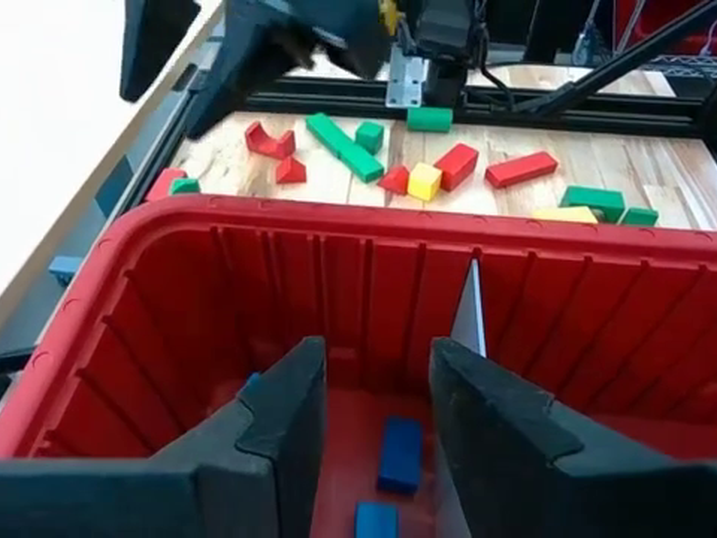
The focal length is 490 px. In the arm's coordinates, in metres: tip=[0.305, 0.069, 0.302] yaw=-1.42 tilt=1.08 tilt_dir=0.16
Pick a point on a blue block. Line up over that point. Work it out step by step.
Blue block: pixel (398, 478)
Going straight down, the gripper lands: below the image
Error right in the image ≈ 0.031 m
Error up in the image ≈ 0.065 m
Image right, in the arm's axes = (cos(yaw), sin(yaw)) = (cos(-1.42), sin(-1.42)) = (0.150, -0.989)
Image up, in the arm's axes = (-sin(yaw), cos(yaw)) = (0.989, 0.150)
Move = error right * image right + error up * image up = 0.031 * (0.150, -0.989) + 0.065 * (0.989, 0.150) = (0.069, -0.021) m
New position = tip + move = (0.305, 0.069) + (0.069, -0.021) = (0.374, 0.048) m
Distance to move = sqrt(0.069^2 + (-0.021)^2) = 0.072 m
Lined up before the move (within 0.02 m)? 0.072 >= 0.02, so no
